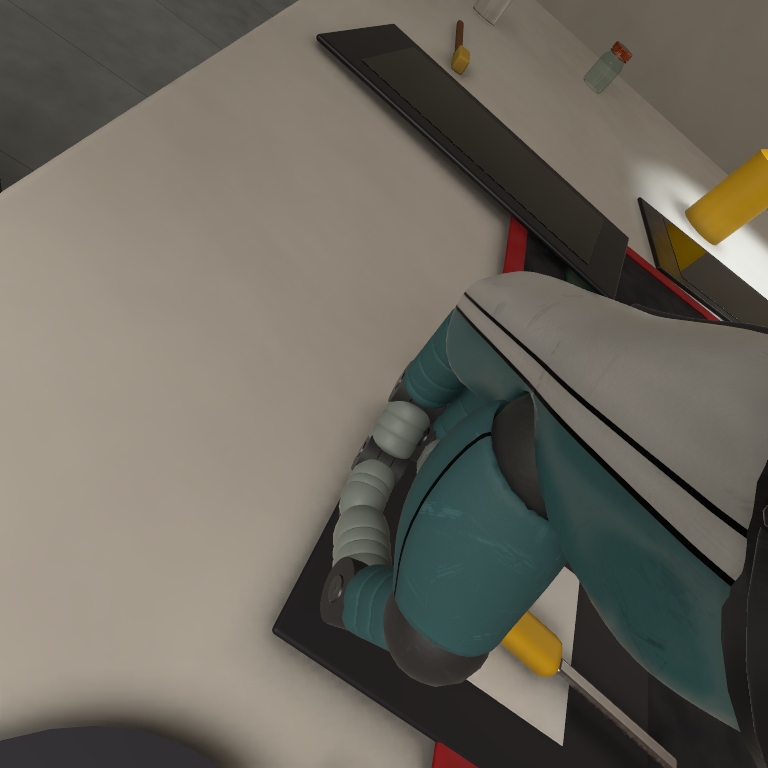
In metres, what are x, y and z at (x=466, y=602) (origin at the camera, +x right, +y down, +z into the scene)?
(0.014, 0.037, 0.095)

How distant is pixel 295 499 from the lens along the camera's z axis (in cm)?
32.0

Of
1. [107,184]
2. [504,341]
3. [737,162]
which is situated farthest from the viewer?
[737,162]

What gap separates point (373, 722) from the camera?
0.912 ft

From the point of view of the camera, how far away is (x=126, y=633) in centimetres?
24.2

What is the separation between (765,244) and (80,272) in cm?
162.3

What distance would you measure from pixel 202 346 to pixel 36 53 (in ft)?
5.277

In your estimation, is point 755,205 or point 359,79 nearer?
point 359,79

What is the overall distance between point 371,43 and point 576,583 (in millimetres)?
663

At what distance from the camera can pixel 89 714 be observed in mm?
221

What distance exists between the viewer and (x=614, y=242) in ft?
2.525

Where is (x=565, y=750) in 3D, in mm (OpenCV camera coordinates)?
(102, 206, 314)

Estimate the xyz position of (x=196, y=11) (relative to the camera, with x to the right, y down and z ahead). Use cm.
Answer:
(-66.9, -132.8, 198.9)

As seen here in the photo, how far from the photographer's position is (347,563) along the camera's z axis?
0.143m

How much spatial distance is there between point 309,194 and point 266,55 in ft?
0.649

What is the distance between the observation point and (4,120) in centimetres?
129.0

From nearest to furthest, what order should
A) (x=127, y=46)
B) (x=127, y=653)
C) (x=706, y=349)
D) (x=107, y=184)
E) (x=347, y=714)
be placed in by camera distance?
1. (x=706, y=349)
2. (x=127, y=653)
3. (x=347, y=714)
4. (x=107, y=184)
5. (x=127, y=46)

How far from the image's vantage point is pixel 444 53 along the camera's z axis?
864mm

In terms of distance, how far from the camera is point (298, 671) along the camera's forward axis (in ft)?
0.891

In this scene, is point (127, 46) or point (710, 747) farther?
point (127, 46)

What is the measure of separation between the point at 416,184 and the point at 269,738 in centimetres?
51.4

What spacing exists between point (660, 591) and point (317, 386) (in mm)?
322

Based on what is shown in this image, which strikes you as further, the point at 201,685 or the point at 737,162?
the point at 737,162
